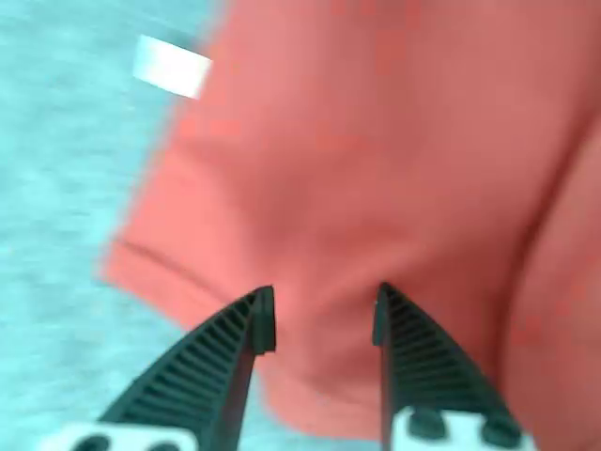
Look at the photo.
<question>Need depth of point column 64, row 123 from the camera. [centimetres]</question>
<answer>About 16.8 cm</answer>
<question>Along the viewing direction, how far away is point column 408, row 201 (centimetres)?</question>
<answer>About 14.4 cm</answer>
<question>is point column 315, row 22 closer than 20 cm to the camera</question>
<answer>Yes</answer>
<question>How far is point column 217, row 17 from where the picture was taken (centimetres)?</question>
<answer>About 15.7 cm</answer>
<question>In this picture, how far from the camera is point column 485, row 134 (centimetres)?</question>
<answer>About 13.8 cm</answer>
<question>the depth at point column 492, row 155 (centimetres)?</question>
<answer>About 13.8 cm</answer>
